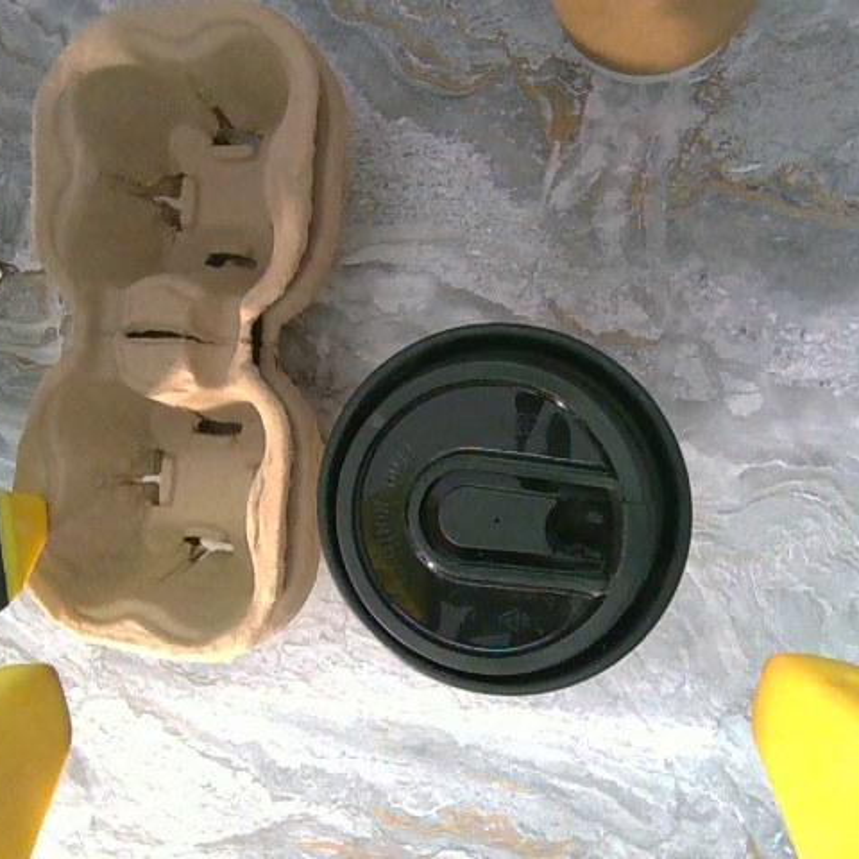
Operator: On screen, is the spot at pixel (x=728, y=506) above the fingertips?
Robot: Yes.
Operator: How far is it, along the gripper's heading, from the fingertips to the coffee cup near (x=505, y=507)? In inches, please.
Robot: The coffee cup near (x=505, y=507) is 2.4 in ahead.
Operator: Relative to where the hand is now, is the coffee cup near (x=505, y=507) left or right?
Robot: I'd say right.
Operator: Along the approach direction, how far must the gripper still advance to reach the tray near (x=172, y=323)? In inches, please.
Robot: Roughly 5.8 in.
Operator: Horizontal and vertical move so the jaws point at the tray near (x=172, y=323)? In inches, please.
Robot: Correction is 2.9 in left and 0.3 in up.
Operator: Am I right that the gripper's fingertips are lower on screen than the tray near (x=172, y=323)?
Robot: Yes.
